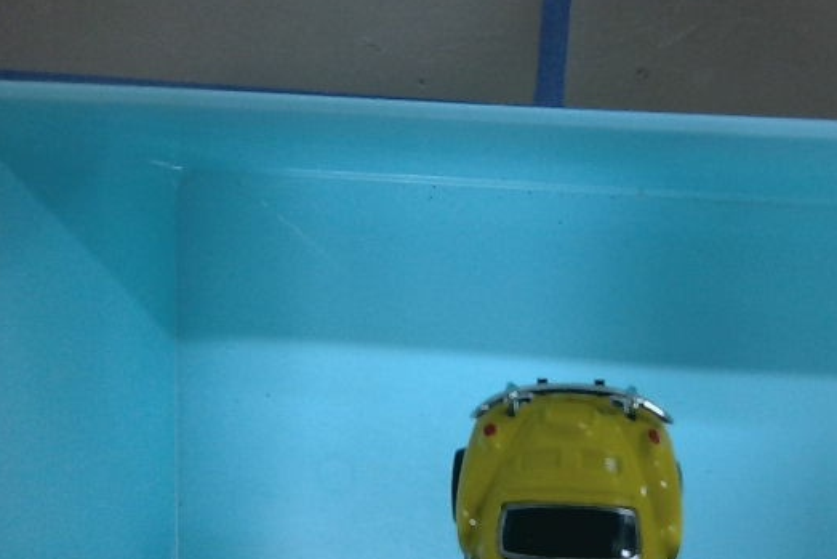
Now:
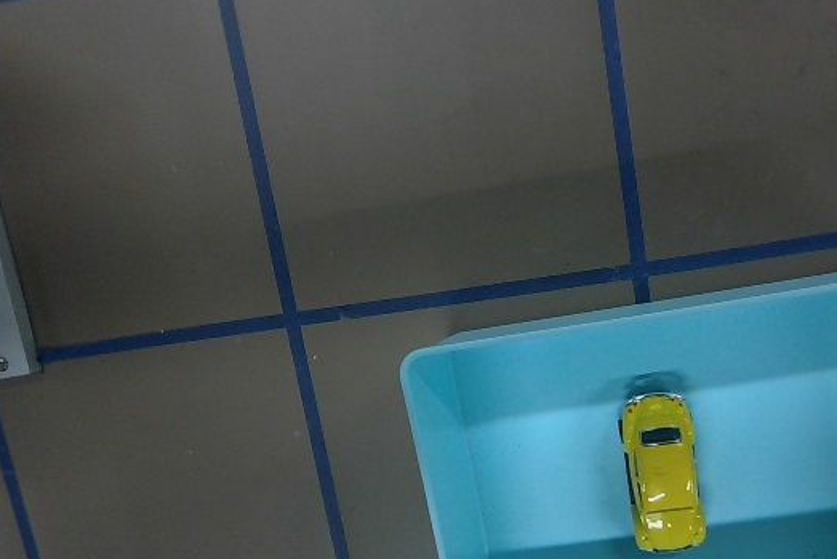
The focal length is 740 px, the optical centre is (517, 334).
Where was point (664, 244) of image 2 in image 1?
[603, 83]
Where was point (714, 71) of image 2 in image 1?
out of view
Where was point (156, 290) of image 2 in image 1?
out of view
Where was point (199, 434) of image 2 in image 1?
out of view
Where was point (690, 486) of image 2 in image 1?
hidden
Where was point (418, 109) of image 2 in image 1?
out of view
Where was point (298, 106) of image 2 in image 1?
out of view
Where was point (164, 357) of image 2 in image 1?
out of view
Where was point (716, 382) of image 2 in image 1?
[639, 356]
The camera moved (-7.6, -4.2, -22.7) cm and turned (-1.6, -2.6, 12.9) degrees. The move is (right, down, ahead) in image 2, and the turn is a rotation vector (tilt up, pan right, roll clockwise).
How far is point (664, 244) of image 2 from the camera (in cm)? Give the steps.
Same point in image 1: (603, 83)
Lens distortion: small
Corrected for the turn = (603, 83) rotated by (1.6, 2.6, -12.9) degrees = (576, 42)
Parallax in y = 42 − 244 = -202 px
Pixels from centre = 42 − 334 = -292 px
Depth = (focal length × move down − pixels from centre × move ahead) ÷ parallax = (740 × (-4.2) − (-292) × (-22.7)) ÷ (-202) = (-3108 − 6628.4) ÷ (-202) = -9736.4 ÷ (-202) = 48.2 cm
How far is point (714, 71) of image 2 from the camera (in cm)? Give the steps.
Same point in image 1: out of view, so can't triangulate
Estimated depth ≈ 46.4 cm
